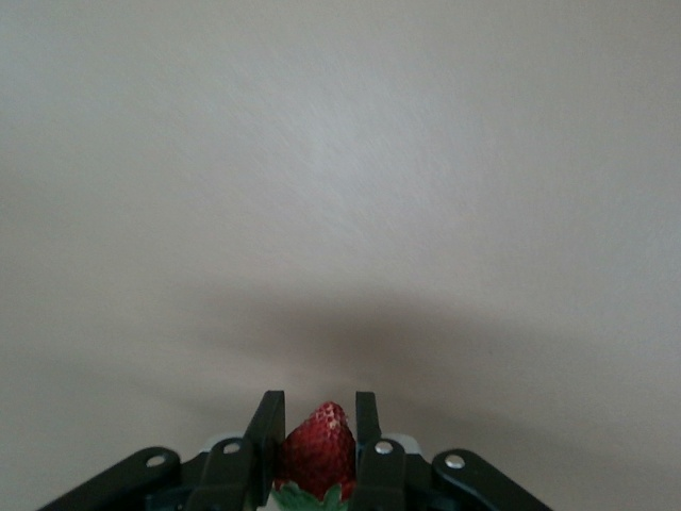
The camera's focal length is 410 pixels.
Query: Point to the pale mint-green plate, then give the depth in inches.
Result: There isn't a pale mint-green plate in this view.
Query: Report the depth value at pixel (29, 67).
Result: It's 8.4 inches away.
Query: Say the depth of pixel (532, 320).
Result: 8.1 inches, roughly.
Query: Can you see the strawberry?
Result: yes
